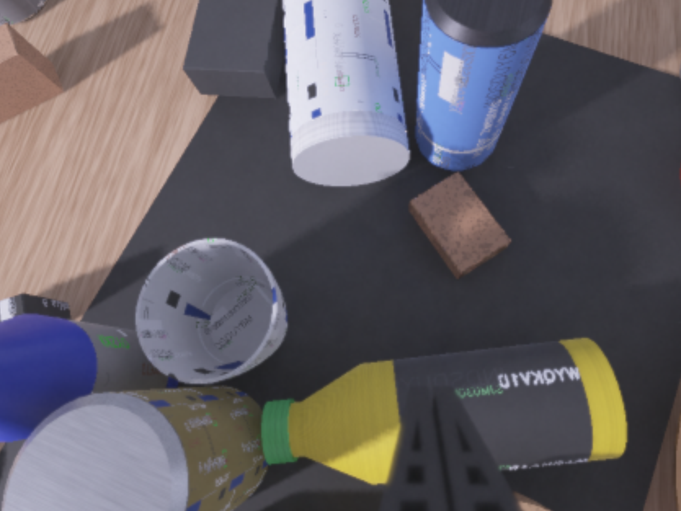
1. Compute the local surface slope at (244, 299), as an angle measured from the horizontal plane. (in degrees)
0 degrees
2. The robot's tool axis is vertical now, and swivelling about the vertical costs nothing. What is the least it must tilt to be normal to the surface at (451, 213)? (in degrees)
0 degrees
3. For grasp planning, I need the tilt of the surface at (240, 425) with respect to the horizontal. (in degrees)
90 degrees
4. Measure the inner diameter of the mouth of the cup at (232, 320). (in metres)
0.065m
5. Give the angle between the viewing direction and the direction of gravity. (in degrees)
15 degrees
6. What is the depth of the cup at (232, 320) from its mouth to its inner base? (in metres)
0.066m
